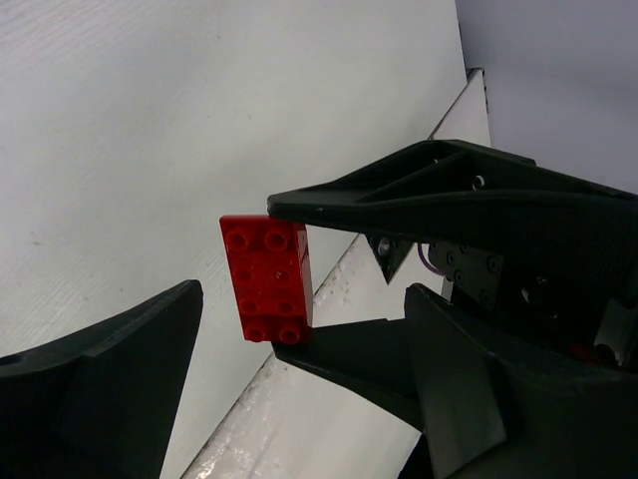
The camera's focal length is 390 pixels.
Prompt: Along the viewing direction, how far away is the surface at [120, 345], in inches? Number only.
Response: 3.4

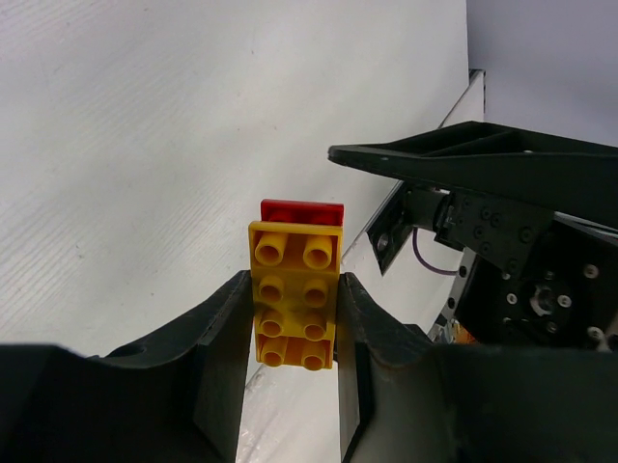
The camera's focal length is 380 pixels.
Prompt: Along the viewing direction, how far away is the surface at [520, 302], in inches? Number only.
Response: 6.9

